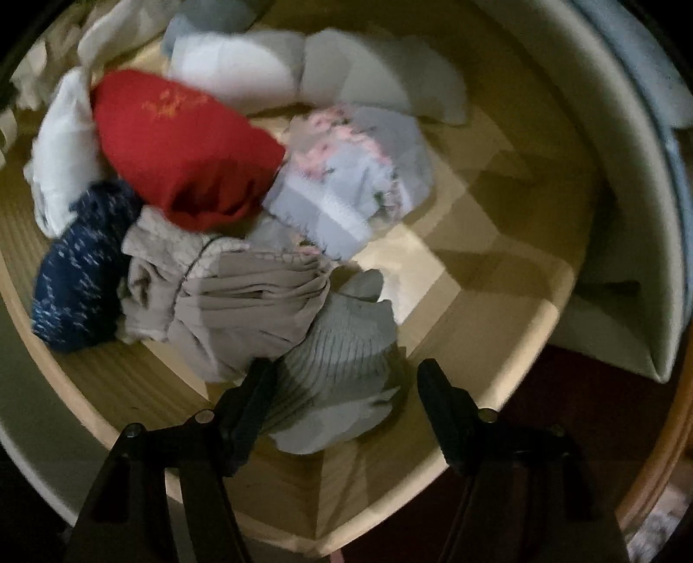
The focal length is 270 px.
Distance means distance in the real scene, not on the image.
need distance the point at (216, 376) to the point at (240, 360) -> Roughly 1.8 centimeters in a straight line.
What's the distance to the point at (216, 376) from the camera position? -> Depth: 10.4 centimeters.
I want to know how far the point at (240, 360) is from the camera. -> 10.0 centimeters, roughly.
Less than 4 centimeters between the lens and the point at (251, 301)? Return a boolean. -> False
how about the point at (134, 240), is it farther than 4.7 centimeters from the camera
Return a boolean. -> True
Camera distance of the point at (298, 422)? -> Estimated at 10.8 centimeters.
